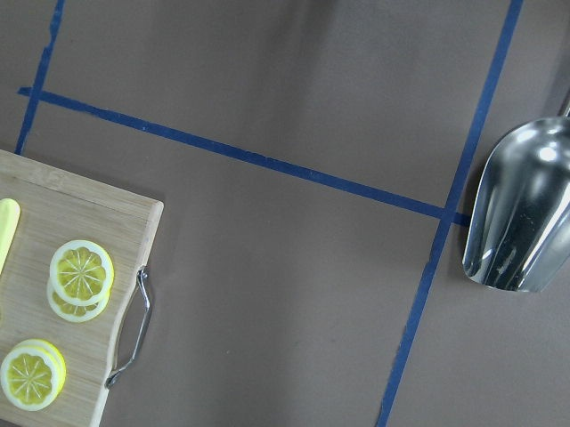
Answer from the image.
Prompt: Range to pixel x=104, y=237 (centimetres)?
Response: 37.7 cm.

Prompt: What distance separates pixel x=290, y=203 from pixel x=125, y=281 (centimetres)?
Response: 16.8 cm.

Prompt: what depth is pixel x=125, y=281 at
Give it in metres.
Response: 0.377 m.

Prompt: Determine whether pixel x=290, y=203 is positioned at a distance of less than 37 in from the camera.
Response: Yes.

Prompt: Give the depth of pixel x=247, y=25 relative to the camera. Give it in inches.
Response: 14.9 in.

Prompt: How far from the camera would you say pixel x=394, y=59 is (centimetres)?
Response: 36.7 cm.

